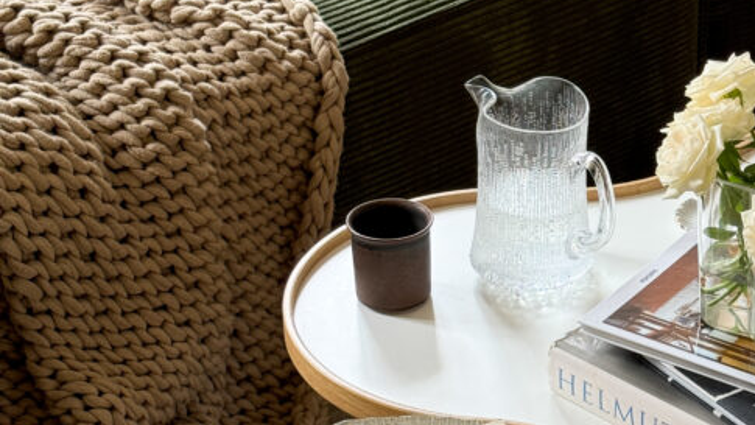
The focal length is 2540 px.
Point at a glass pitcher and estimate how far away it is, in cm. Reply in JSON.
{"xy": [534, 190], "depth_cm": 226.0}
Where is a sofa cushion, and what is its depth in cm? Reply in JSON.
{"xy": [488, 7], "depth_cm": 290.5}
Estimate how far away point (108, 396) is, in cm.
260.1
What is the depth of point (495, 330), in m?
2.275
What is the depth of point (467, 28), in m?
2.893
